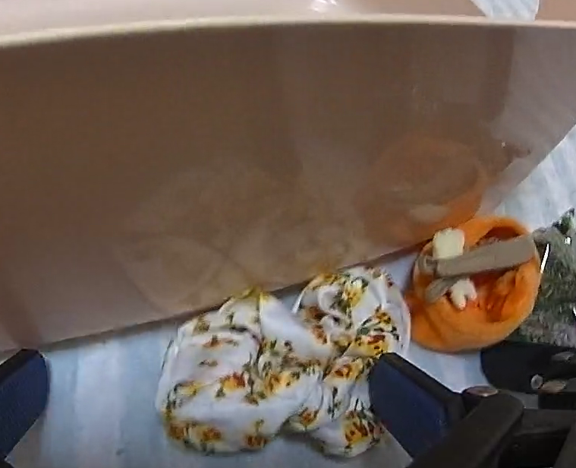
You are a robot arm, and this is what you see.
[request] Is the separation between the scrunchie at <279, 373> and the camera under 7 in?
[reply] yep
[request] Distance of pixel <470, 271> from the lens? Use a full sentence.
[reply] From where the picture was taken, pixel <470, 271> is about 7.6 in away.
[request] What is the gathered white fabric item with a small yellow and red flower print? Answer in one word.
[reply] Scrunchie
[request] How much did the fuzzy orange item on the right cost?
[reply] I can't tell what the orange item cost from the photo.
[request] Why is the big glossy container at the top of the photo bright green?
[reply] The big glossy container isn't green; it is a beige-brown colour.
